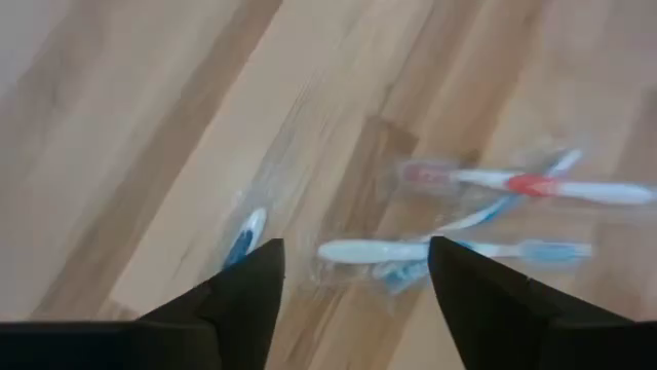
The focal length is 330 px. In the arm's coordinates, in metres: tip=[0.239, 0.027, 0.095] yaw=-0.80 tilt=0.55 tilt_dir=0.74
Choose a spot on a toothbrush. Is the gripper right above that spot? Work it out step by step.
Toothbrush: pixel (249, 232)
Spot straight below the gripper: (344, 250)
Error right in the image ≈ -0.060 m
Error up in the image ≈ 0.011 m
Image right, in the arm's axes = (cos(yaw), sin(yaw)) = (cos(-0.80), sin(-0.80)) = (0.697, -0.717)
Image up, in the arm's axes = (-sin(yaw), cos(yaw)) = (0.717, 0.697)
Move = error right × image right + error up × image up = -0.060 × (0.697, -0.717) + 0.011 × (0.717, 0.697) = (-0.034, 0.051) m
Target = tip + move = (0.239, 0.027) + (-0.034, 0.051) = (0.205, 0.078) m
Distance to move = √((-0.034)² + 0.051²) = 0.061 m
Lined up (within 0.02 m)? 0.061 ≥ 0.02, so no
